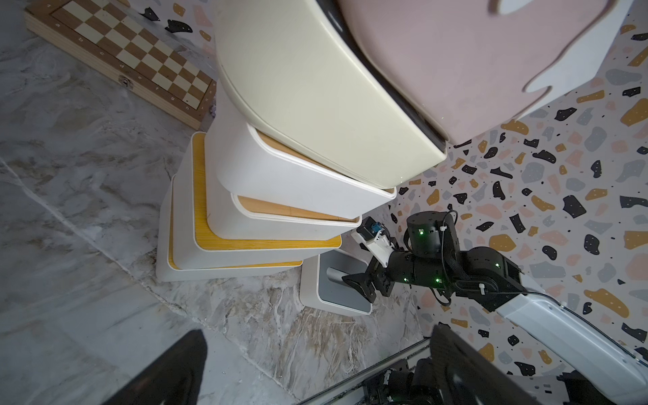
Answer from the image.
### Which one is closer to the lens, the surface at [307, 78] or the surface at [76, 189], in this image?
The surface at [307, 78]

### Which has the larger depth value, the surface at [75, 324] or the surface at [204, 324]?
The surface at [204, 324]

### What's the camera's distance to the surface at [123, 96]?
38.3 cm

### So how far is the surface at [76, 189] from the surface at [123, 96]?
17.2 cm

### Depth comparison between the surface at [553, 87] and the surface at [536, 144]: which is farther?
The surface at [536, 144]

